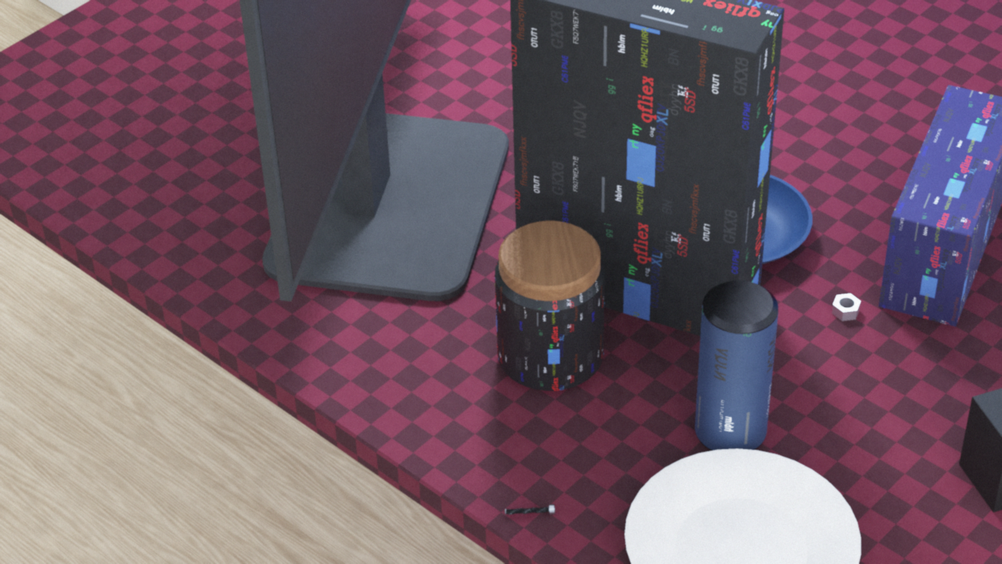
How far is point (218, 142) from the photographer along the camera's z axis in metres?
1.771

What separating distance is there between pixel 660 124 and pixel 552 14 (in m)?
0.111

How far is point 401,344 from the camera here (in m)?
1.583

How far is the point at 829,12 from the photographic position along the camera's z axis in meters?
1.890

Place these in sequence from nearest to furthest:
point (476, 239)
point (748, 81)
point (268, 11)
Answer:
point (268, 11)
point (748, 81)
point (476, 239)

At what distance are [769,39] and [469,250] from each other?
0.352 metres

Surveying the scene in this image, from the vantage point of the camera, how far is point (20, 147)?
1773 millimetres

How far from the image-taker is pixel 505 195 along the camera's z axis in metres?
1.710

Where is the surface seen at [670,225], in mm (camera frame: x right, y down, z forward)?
(127, -42, 1519)

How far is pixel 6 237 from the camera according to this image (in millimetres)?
2928

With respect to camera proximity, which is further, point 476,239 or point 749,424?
point 476,239

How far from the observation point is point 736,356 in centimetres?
141.5

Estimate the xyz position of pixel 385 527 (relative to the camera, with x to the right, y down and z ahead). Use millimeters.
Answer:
(-143, 304, 2516)

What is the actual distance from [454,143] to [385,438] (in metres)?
0.336

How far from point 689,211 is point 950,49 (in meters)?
0.465

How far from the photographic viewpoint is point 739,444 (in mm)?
1477

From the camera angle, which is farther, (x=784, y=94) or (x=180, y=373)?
(x=180, y=373)
